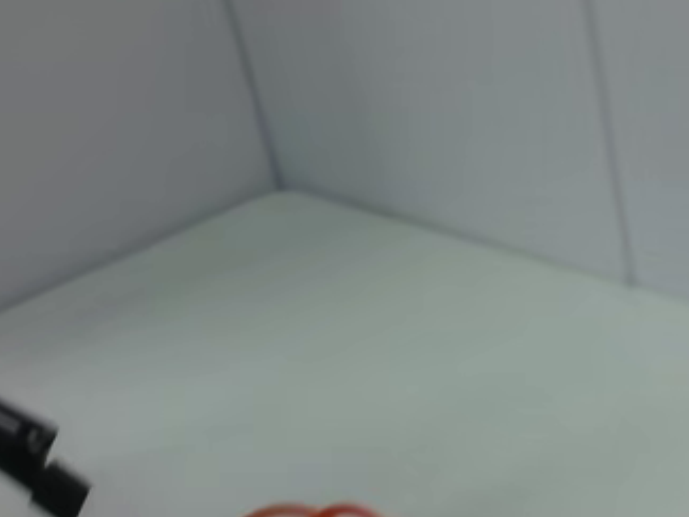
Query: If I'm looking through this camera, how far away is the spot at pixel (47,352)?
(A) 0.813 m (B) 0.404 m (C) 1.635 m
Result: (A)
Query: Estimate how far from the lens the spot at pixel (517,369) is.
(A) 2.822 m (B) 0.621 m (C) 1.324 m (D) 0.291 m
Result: (B)
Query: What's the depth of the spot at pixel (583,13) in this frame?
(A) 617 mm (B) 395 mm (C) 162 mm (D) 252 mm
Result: (A)
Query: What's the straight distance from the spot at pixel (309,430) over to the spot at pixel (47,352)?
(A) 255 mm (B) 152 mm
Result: (A)
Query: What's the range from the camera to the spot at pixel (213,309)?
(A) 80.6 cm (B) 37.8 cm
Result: (A)
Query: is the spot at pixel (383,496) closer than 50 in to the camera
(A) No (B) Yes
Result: (B)
